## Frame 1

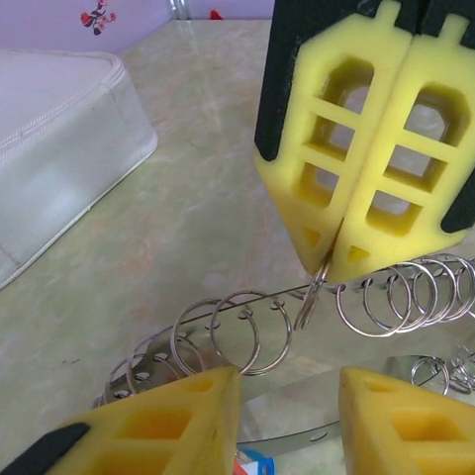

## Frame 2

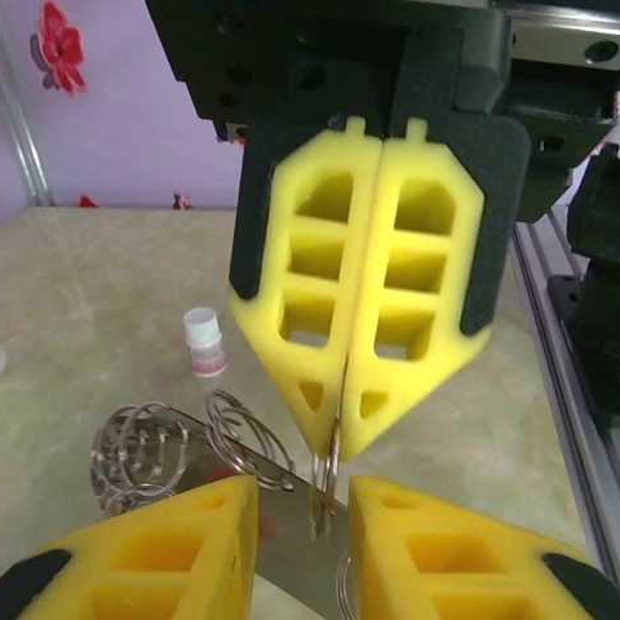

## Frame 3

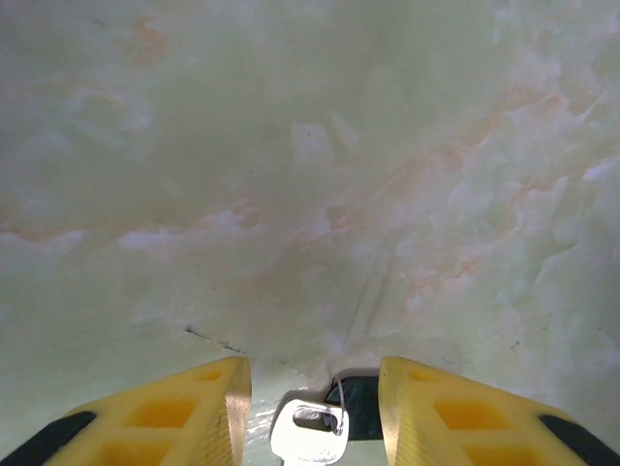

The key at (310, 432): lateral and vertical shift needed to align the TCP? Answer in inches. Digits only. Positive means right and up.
(0.0, -1.8)
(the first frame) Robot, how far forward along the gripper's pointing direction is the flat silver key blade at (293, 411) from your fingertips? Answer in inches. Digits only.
2.8
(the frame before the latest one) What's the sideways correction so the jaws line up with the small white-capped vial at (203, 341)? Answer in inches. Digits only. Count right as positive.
-3.1
